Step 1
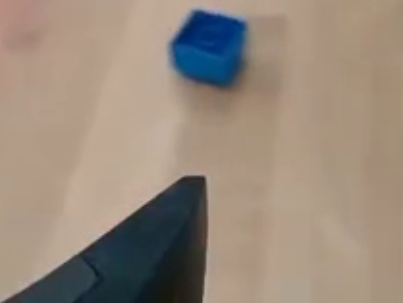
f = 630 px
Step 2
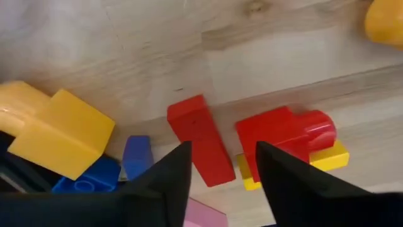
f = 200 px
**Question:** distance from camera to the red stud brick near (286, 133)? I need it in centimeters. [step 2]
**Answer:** 12.7 cm

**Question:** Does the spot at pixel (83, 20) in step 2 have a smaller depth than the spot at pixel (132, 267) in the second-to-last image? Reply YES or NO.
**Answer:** NO

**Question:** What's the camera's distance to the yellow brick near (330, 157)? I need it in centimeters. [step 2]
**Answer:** 14.0 cm

